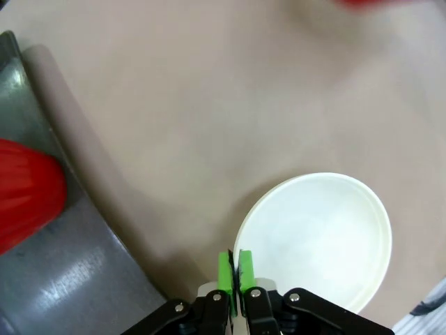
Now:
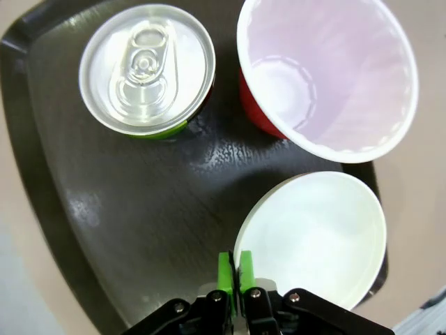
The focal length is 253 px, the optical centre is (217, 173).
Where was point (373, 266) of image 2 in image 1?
moved
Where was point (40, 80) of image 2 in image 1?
out of view
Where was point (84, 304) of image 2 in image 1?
out of view
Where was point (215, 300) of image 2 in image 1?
on the gripper
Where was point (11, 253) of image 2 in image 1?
out of view
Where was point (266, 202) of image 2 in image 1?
moved
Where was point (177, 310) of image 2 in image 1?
on the gripper
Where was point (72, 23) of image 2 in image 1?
out of view
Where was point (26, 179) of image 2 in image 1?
out of view
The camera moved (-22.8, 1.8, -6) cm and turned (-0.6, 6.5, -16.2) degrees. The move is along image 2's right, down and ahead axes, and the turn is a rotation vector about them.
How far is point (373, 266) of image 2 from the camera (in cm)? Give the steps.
Same point in image 1: it moved, so can't triangulate
Depth ≈ 14.8 cm
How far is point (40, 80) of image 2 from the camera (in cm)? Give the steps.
Same point in image 1: out of view, so can't triangulate
Depth ≈ 17.1 cm
